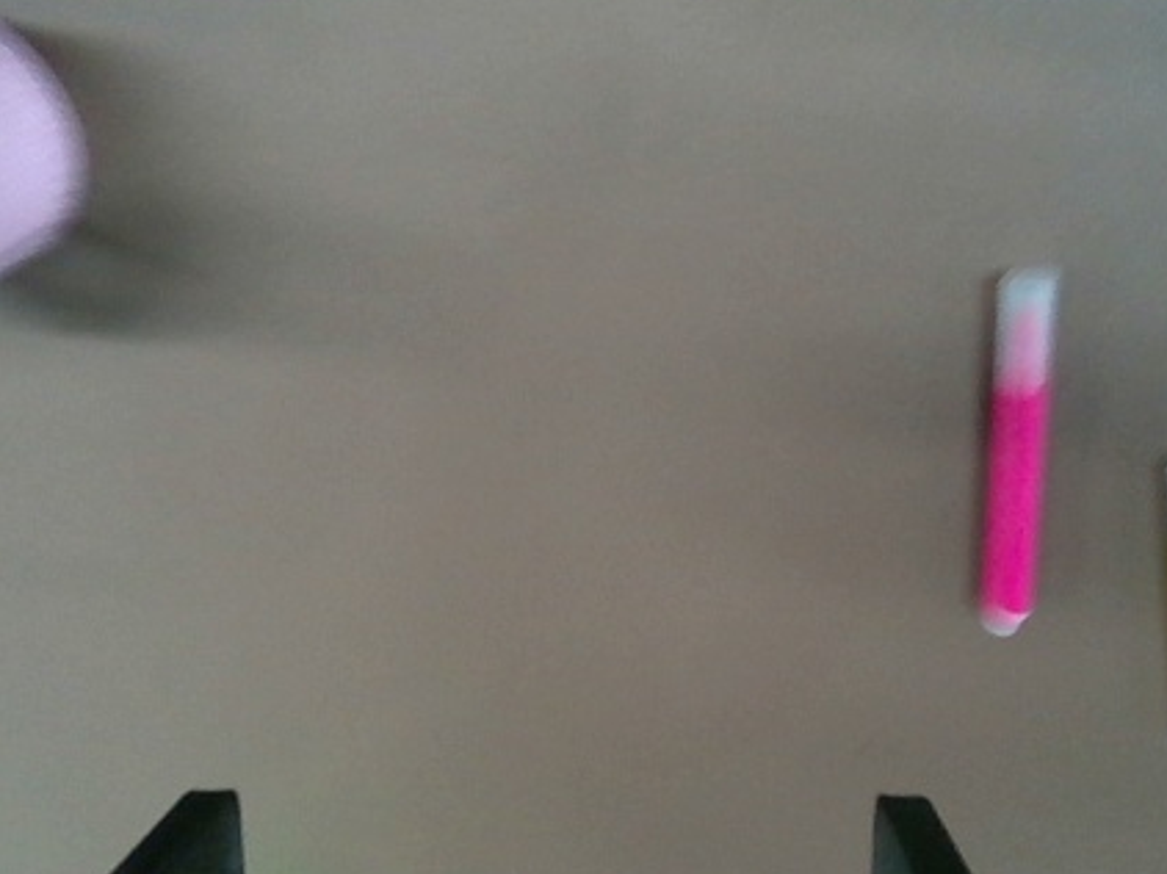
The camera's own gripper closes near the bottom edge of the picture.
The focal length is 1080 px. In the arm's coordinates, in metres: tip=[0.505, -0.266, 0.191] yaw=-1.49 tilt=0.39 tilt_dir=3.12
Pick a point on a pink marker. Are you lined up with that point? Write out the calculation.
Pink marker: pixel (1013, 488)
Going straight down, the gripper lands at: (616, 370)
Error right in the picture ≈ 0.127 m
Error up in the picture ≈ -0.038 m
Picture right, in the arm's axes = (cos(yaw), sin(yaw)) = (cos(-1.49), sin(-1.49)) = (0.081, -0.997)
Picture up, in the arm's axes = (-sin(yaw), cos(yaw)) = (0.997, 0.081)
Move = error right × picture right + error up × picture up = 0.127 × (0.081, -0.997) + (-0.038) × (0.997, 0.081) = (-0.028, -0.130) m
Target = tip + move = (0.505, -0.266) + (-0.028, -0.130) = (0.477, -0.396) m
Distance to move = √((-0.028)² + (-0.130)²) = 0.133 m
Lined up (within 0.02 m)? 0.133 ≥ 0.02, so no
